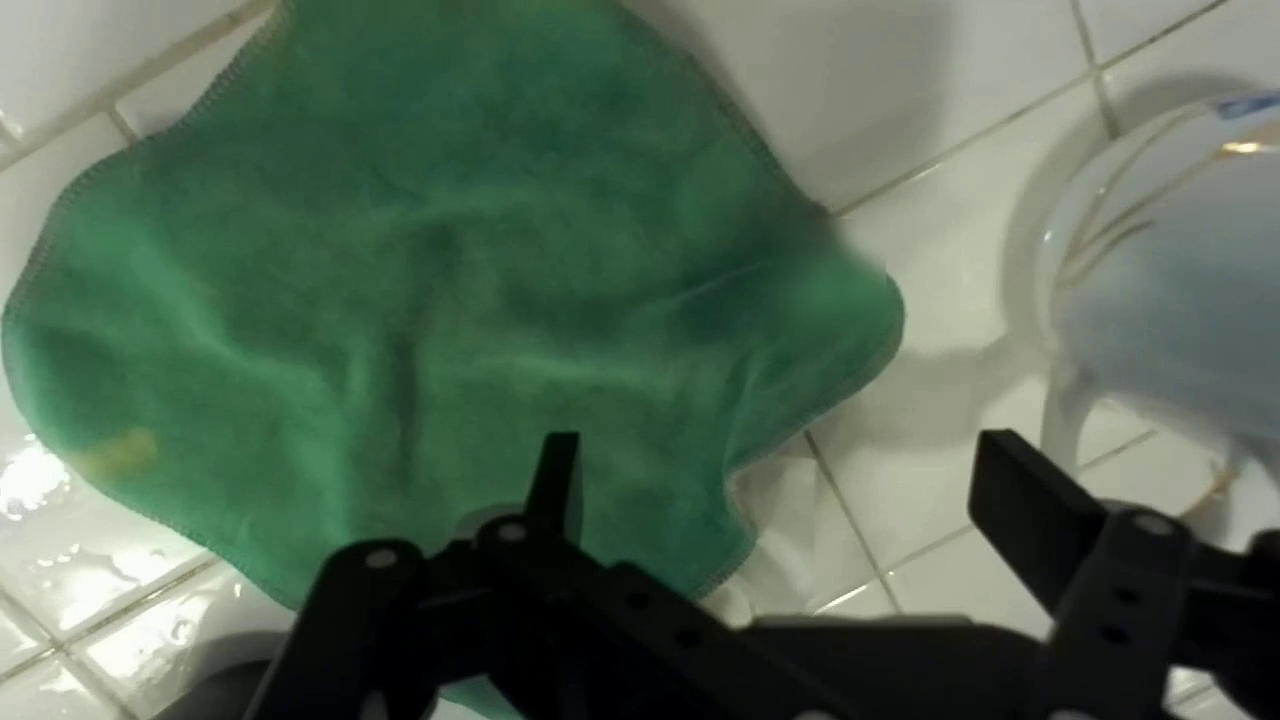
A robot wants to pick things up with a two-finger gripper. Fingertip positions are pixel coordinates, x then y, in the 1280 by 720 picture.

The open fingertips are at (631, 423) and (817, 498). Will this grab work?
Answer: Yes

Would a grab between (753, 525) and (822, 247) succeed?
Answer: No

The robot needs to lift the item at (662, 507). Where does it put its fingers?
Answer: [[695, 393], [800, 449]]

